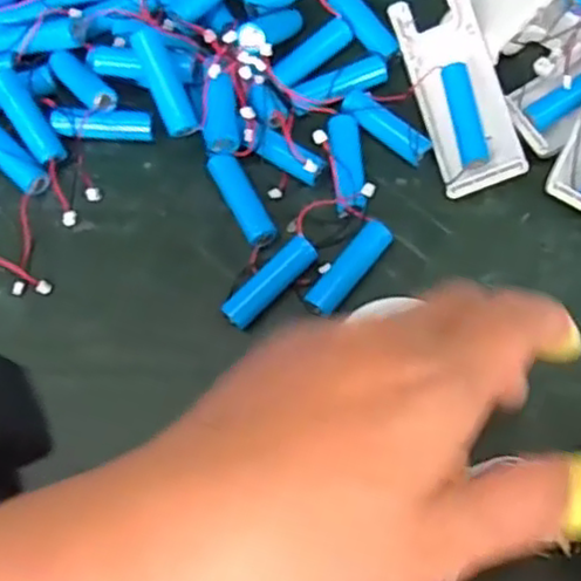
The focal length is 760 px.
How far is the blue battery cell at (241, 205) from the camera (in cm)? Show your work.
Opposite edges: (214, 152), (266, 243)
True size ≈ 5.0 cm
Size in pixels = √((266 − 214)² + (243 − 152)²) = 105 px
Depth = focal length × true size / size in pixels = 760 × 5.0 / 105 = 36.2 cm
